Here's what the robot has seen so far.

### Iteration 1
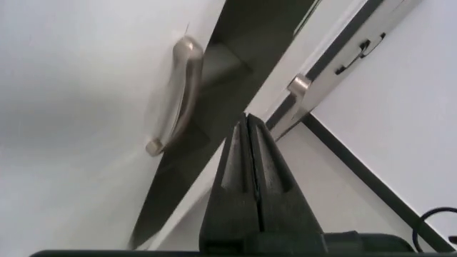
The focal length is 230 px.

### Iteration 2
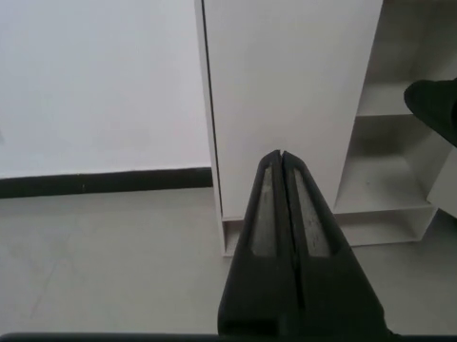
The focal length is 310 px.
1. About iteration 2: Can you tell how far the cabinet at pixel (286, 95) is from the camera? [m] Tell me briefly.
Looks like 0.554 m.
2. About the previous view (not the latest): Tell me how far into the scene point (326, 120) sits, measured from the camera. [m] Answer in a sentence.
Point (326, 120) sits about 1.245 m away.
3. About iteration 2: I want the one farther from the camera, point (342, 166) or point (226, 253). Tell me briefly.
Point (226, 253), I'd say.
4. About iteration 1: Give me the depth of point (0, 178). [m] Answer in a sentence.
It's 0.126 m away.
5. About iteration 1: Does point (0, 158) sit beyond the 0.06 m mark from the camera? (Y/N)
Y.
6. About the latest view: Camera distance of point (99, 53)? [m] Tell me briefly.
Around 0.796 m.
